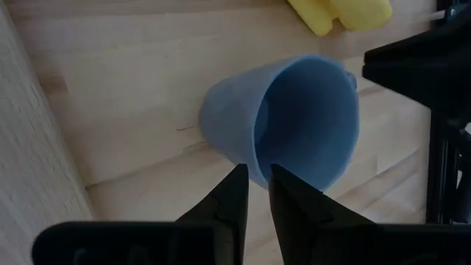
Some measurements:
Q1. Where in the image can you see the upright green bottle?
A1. Upright green bottle not found

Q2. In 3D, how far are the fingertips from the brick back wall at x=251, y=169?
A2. No brick back wall in this image

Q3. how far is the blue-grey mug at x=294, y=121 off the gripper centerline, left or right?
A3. 3.8 centimeters to the right

